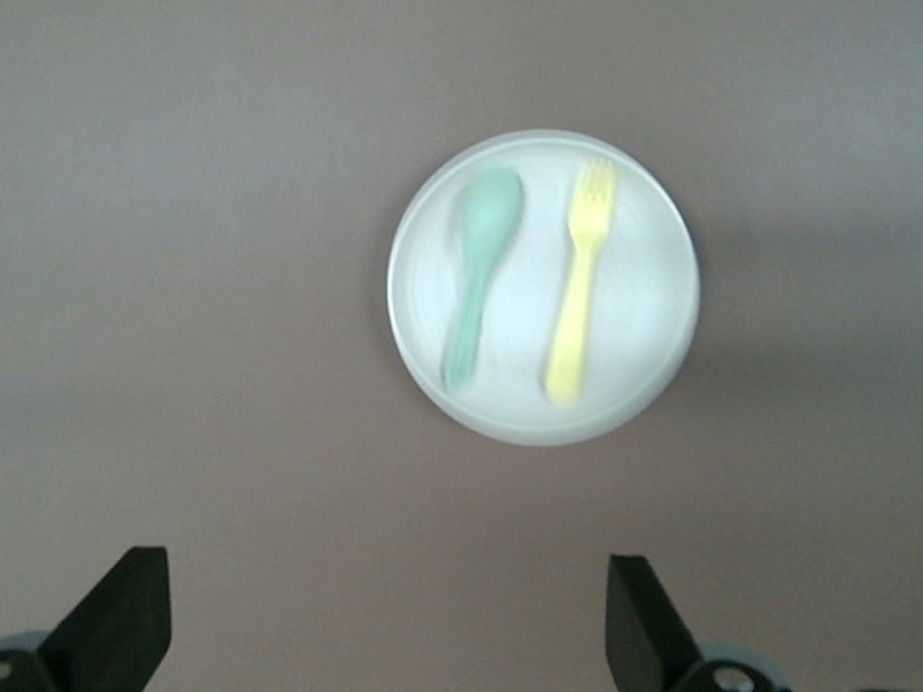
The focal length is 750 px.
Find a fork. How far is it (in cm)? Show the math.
Position in the image: (590, 215)
Endpoints: (556, 401), (600, 159)
Apparent size = √((600 − 556)² + (401 − 159)²) = 246 px
Actual size ≈ 16.4 cm
Distance = focal length × actual size / apparent size = 750 × 16.4 / 246 = 50.0 cm
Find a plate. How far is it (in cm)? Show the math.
Position in the image: (645, 288)
Endpoints: (544, 131), (544, 445)
Apparent size = 445 − 131 = 314 px
Actual size ≈ 21.3 cm
Distance = focal length × actual size / apparent size = 750 × 21.3 / 314 = 50.9 cm
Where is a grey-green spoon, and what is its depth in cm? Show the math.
Position in the image: (496, 192)
Endpoints: (471, 377), (496, 169)
Apparent size = √((496 − 471)² + (377 − 169)²) = 209 px
Actual size ≈ 14.1 cm
Distance = focal length × actual size / apparent size = 750 × 14.1 / 209 = 50.6 cm
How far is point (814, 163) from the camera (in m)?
0.480
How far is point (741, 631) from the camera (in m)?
0.532
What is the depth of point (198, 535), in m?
0.543
